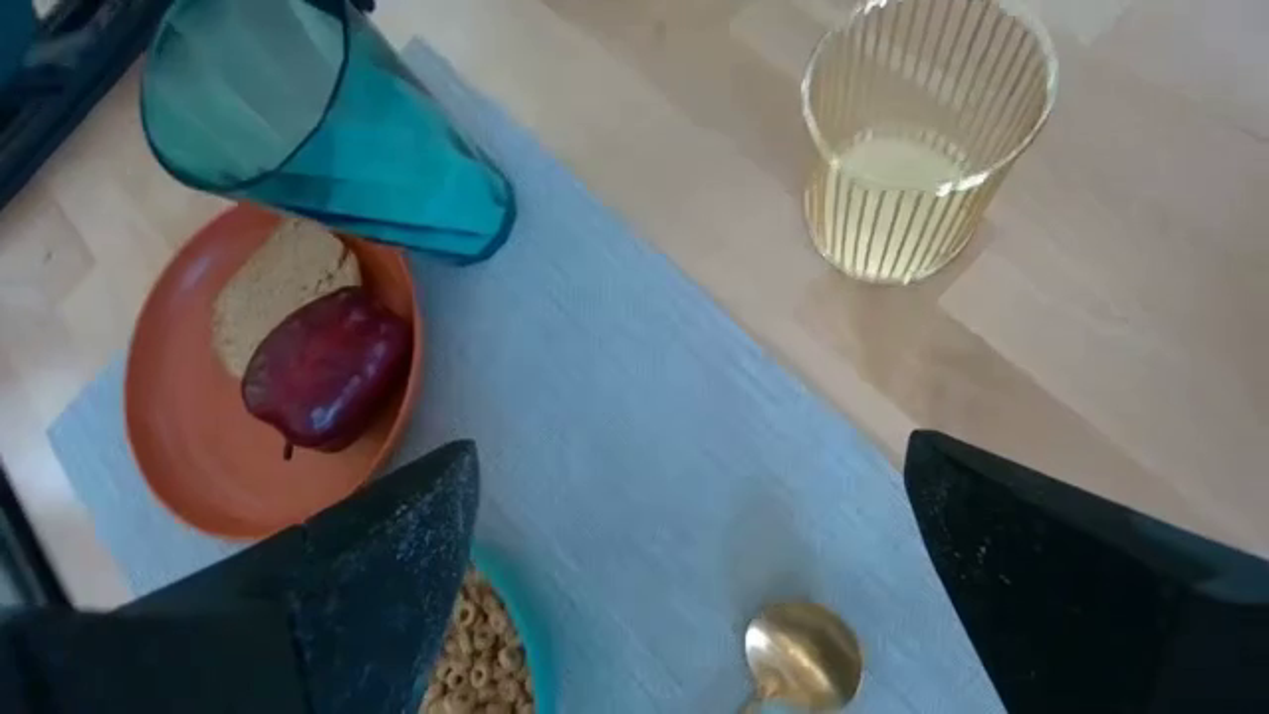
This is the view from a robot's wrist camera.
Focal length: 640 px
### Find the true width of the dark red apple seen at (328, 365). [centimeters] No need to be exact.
Probably around 8 cm.

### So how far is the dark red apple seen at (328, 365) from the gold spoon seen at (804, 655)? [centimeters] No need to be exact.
25 cm

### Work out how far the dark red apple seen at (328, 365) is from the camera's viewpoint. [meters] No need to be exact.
Its depth is about 0.30 m.

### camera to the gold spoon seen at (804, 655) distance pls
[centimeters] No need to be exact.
The camera is 26 cm from the gold spoon seen at (804, 655).

